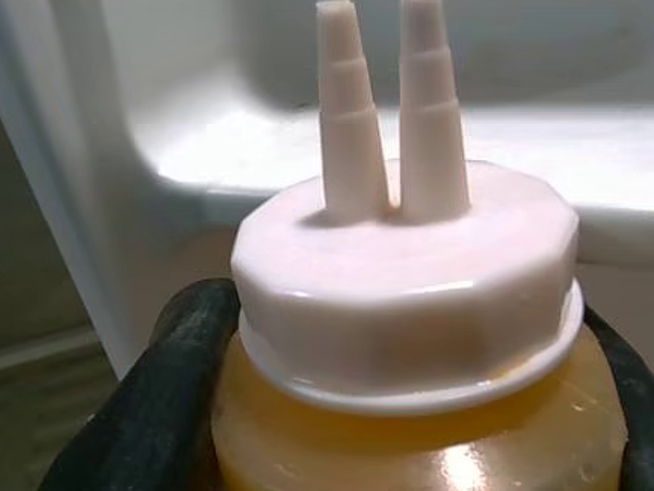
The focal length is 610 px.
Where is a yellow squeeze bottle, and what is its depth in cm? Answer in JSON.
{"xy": [420, 432], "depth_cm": 5.6}
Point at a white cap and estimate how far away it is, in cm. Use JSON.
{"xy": [426, 296], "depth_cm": 5.3}
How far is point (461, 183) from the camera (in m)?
0.061
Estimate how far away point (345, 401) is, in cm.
5.7
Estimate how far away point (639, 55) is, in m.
0.125
